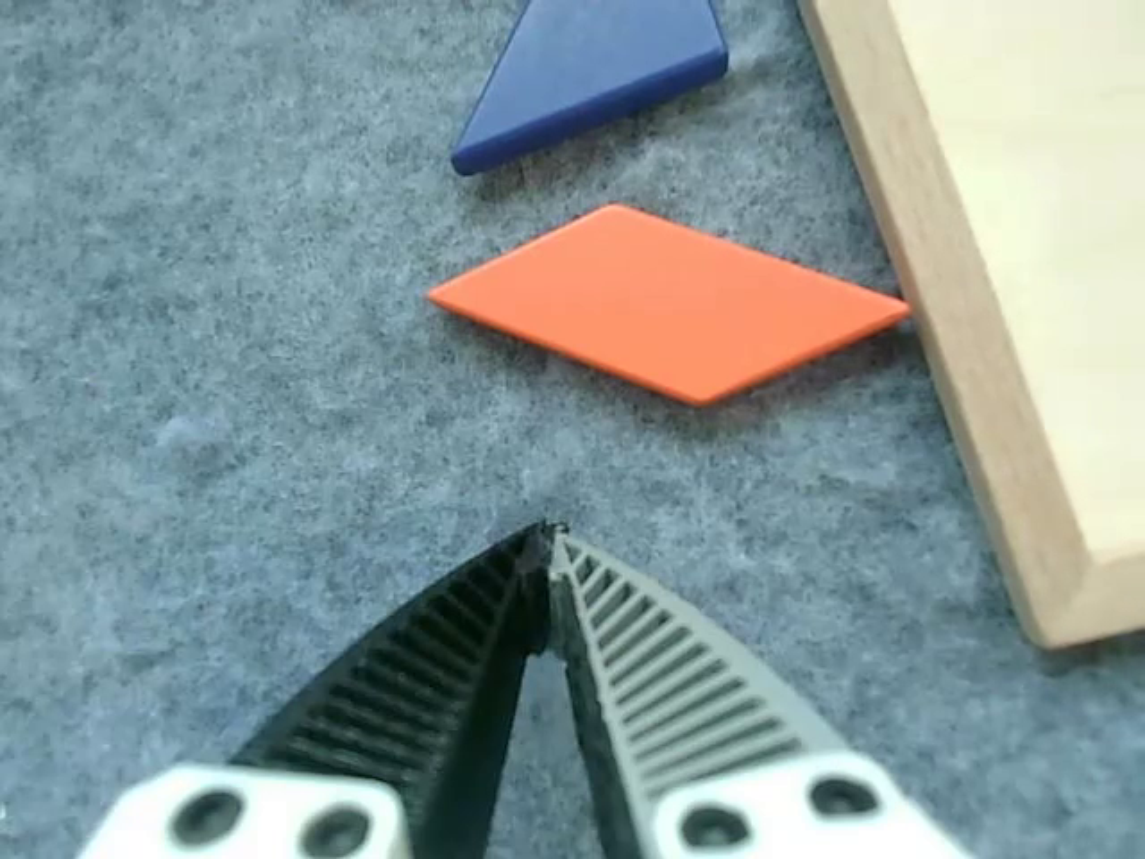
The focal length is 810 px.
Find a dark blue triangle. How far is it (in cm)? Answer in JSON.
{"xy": [582, 63], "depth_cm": 12.8}
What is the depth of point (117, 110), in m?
0.15
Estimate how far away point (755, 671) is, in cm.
8.9
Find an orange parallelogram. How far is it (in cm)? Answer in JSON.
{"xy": [666, 305], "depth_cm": 12.3}
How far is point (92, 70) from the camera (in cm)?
15.3
